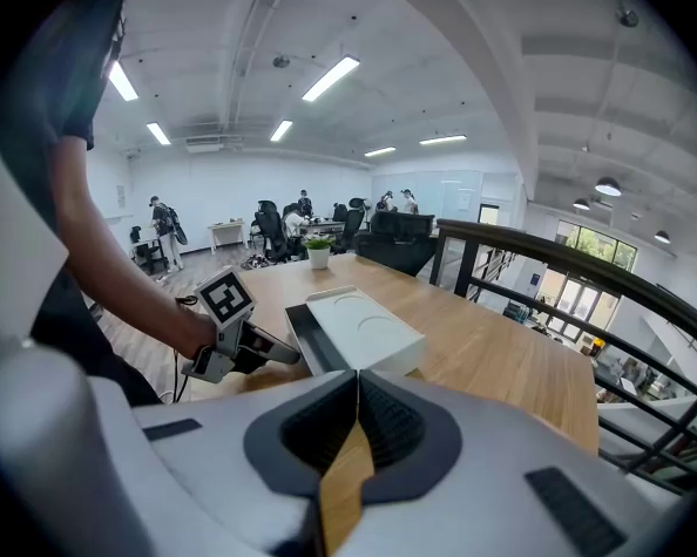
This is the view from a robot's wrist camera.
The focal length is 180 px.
3D distance between the spot at pixel column 302, row 133 and the box at pixel column 364, row 323:
6.42 meters.
true distance the spot at pixel column 357, row 212 to the spot at pixel column 428, row 135:
3.97 meters.
the spot at pixel column 488, row 172 vs the box at pixel column 364, row 323 nearer:
The box at pixel column 364, row 323.
the spot at pixel column 302, row 133 compared to the spot at pixel column 370, row 284, nearer:
The spot at pixel column 370, row 284.
the spot at pixel column 247, row 334 range from camera:
0.24 meters.
more distant of the spot at pixel column 428, row 135 / the spot at pixel column 357, row 212:
The spot at pixel column 428, row 135.
